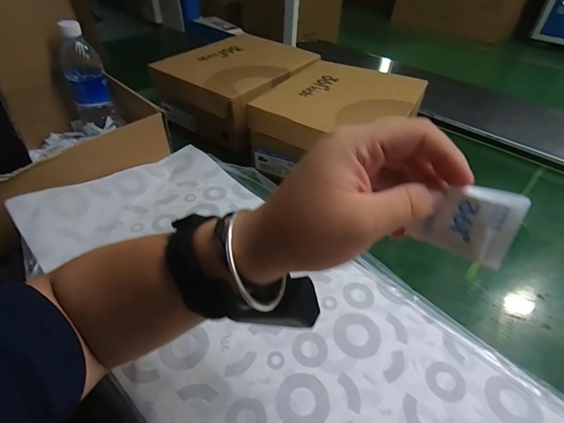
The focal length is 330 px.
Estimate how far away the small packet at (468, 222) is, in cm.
16.0
